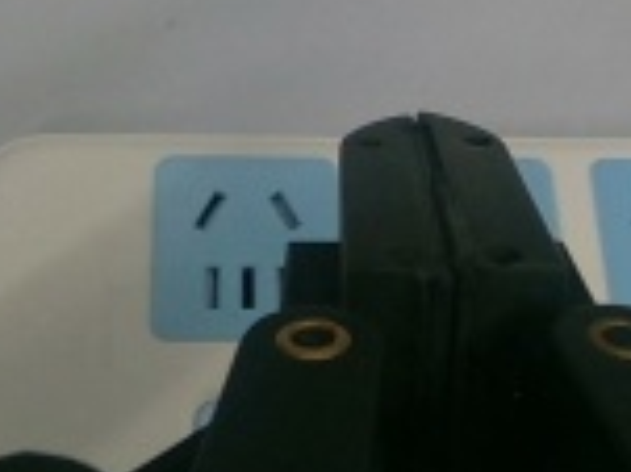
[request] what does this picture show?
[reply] A black gripper with its jaws closed in front of a white power strip with light blue socket panels.
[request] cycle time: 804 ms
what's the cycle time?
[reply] The cycle time is 804 ms.
[request] Give me the range from the camera to the power strip at (73, 240). Use meters.
[reply] 0.165
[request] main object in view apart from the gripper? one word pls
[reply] Outlet
[request] From the power strip at (73, 240), how far is point (311, 194)? Use meters.
[reply] 0.044
[request] Give the depth of point (302, 10) relative to the camera. Use meters.
[reply] 0.215
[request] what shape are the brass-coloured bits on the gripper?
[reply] They're round rings with a dark hole in the middle.
